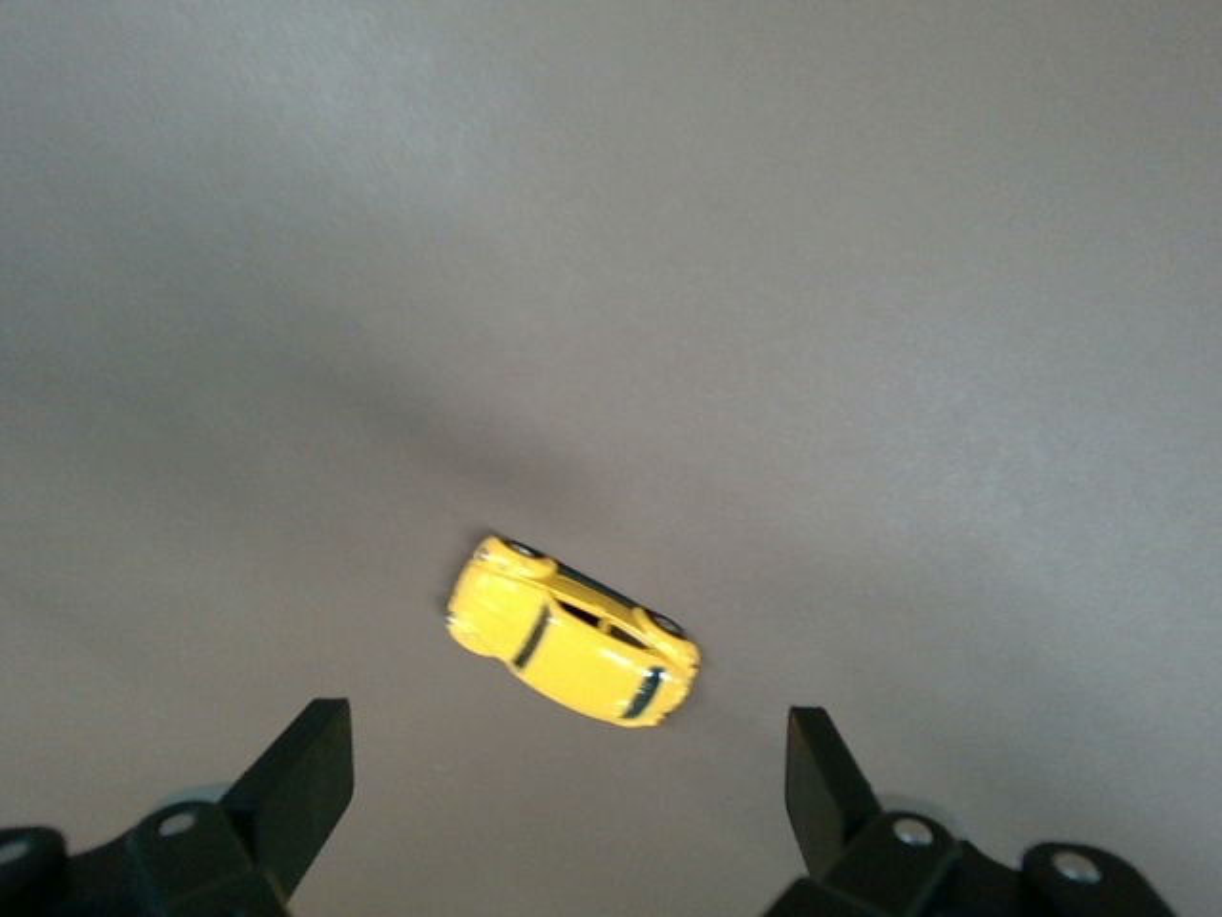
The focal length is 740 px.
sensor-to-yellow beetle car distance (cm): 28.8
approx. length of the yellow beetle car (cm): 10.4
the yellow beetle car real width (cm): 5.2
